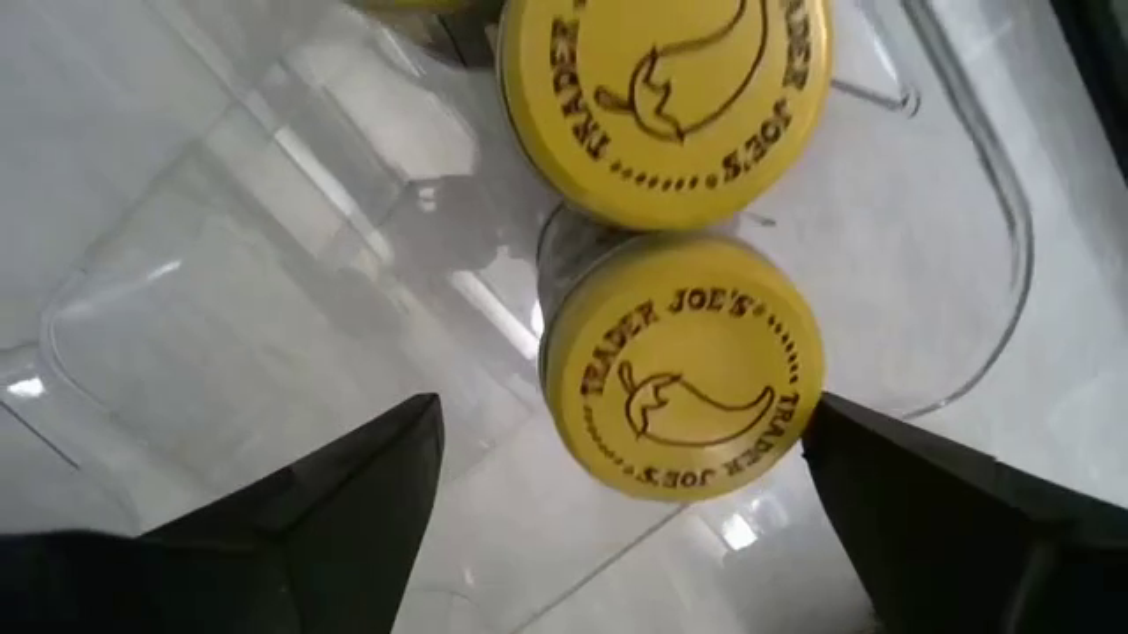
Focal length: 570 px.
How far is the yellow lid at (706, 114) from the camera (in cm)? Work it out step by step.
Real size: about 4.7 cm
Endpoints: (510, 114), (818, 114)
Size in the image = 818 - 510 = 308 px
Distance from the camera = focal length * real size / size in the image = 570 * 4.7 / 308 = 8.7 cm
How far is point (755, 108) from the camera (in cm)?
8.5
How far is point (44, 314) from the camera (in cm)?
20.1
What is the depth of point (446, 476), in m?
0.230
